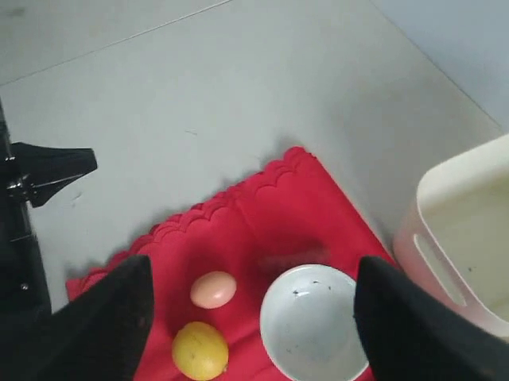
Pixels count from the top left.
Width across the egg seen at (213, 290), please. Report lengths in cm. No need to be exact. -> Roughly 5 cm
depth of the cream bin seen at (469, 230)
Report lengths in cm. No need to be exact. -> Roughly 54 cm
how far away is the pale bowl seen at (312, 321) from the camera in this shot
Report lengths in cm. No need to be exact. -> Roughly 48 cm
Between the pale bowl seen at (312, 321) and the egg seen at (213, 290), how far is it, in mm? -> Roughly 127 mm
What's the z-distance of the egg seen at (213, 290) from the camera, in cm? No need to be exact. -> Roughly 47 cm
